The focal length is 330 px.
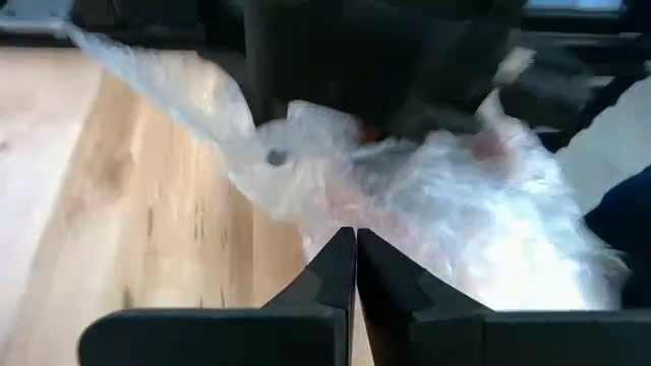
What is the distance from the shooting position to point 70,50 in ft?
1.082

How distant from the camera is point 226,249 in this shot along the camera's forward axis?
0.767 ft

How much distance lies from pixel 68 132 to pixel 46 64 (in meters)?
0.099

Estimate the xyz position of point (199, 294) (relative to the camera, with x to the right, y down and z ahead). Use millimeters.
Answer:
(-84, 71, 215)

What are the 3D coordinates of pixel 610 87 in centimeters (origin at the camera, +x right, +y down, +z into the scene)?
(34.2, -11.9, 39.5)

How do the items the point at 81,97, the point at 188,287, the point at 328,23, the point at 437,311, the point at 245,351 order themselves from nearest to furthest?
the point at 245,351
the point at 437,311
the point at 328,23
the point at 188,287
the point at 81,97

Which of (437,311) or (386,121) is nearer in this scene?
(437,311)

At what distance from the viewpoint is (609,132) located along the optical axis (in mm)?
1453

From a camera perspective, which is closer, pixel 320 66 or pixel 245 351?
pixel 245 351

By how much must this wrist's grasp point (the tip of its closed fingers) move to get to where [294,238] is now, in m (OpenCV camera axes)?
(-0.035, 0.019, 0.134)

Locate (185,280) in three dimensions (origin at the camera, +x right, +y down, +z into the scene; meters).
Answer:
(-0.095, 0.063, 0.219)

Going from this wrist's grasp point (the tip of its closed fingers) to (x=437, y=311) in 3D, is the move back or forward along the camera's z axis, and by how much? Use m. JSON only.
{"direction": "back", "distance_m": 0.052}

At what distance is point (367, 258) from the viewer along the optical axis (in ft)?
0.281

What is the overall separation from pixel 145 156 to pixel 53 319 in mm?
129

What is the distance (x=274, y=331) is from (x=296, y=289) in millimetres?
31

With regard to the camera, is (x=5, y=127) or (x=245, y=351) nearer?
(x=245, y=351)

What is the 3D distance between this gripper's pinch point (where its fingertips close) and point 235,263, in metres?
0.145

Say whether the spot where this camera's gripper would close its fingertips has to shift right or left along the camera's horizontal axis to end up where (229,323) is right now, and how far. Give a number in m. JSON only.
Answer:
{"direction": "left", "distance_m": 0.020}

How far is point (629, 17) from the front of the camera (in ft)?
1.247

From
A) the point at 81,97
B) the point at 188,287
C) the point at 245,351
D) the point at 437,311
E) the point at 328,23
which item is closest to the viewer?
the point at 245,351

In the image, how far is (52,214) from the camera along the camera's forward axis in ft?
0.768

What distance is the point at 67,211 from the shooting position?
0.236m

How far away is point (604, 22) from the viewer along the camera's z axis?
387 mm

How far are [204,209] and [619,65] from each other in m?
0.482

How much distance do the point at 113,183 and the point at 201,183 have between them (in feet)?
0.218

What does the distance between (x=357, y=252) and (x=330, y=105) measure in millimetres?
44

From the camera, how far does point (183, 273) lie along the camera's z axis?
8.71 inches
